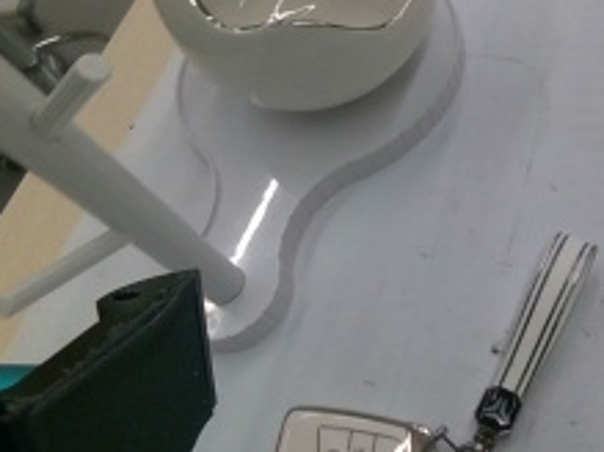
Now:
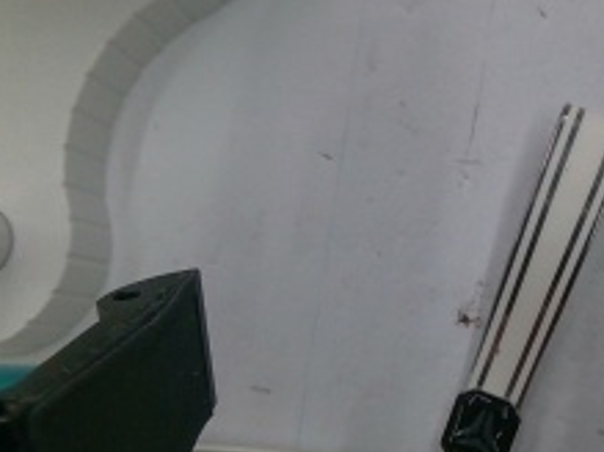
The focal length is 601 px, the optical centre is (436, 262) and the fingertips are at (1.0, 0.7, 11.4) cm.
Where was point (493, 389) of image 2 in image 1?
[507, 386]
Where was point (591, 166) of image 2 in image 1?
[571, 267]
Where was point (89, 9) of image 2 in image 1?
[305, 168]
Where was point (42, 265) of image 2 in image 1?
[257, 300]
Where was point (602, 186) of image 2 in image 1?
[577, 278]
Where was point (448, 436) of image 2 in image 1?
[479, 411]
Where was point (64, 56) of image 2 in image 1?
[287, 190]
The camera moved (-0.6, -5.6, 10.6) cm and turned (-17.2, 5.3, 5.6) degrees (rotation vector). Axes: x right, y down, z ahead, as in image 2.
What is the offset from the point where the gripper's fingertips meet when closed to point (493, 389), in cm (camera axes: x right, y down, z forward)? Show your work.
Same point in image 1: (507, 386)
Lens distortion: small
With the camera's turn undone = (507, 386) rotated by (17.2, -5.3, -5.6) degrees = (453, 199)
Shift in y = 199 - 389 = -190 px
Pixels from centre = 199 - 262 = -63 px
Depth = (focal length · move down - pixels from centre · move ahead) / shift = (601 · (-5.6) - (-63) · 10.6) / (-190) = (-3365.6 - (-667.8)) / (-190) = -2697.8 / (-190) = 14.2 cm
Right of the camera = (x - centre x) · depth / focal length = (493 - 436) · 14.2 / 601 = 1.3 cm
Down from the camera = (y - centre y) · depth / focal length = (389 - 262) · 14.2 / 601 = 3.0 cm
Offset = (right, down, depth) - fingertips = (1.3, 3.0, 14.2) - (1.0, 0.7, 11.4) = (0.3, 2.3, 2.8) cm
Would the fingertips close on that exact spot? no
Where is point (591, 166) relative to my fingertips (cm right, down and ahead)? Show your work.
Same point in image 1: (571, 267)
Lens distortion: small
With the camera's turn undone = (571, 267) rotated by (17.2, -5.3, -5.6) degrees = (509, 72)
Shift in y = 72 - 166 = -94 px
Pixels from centre = 72 - 262 = -190 px
Depth = (focal length · move down - pixels from centre · move ahead) / shift = (601 · (-5.6) - (-190) · 10.6) / (-94) = (-3365.6 - (-2014)) / (-94) = -1351.6 / (-94) = 14.4 cm
Right of the camera = (x - centre x) · depth / focal length = (591 - 436) · 14.4 / 601 = 3.7 cm
Down from the camera = (y - centre y) · depth / focal length = (166 - 262) · 14.4 / 601 = -2.3 cm
Offset = (right, down, depth) - fingertips = (3.7, -2.3, 14.4) - (1.0, 0.7, 11.4) = (2.7, -3.0, 3.0) cm
Would the fingertips close on that exact spot? no
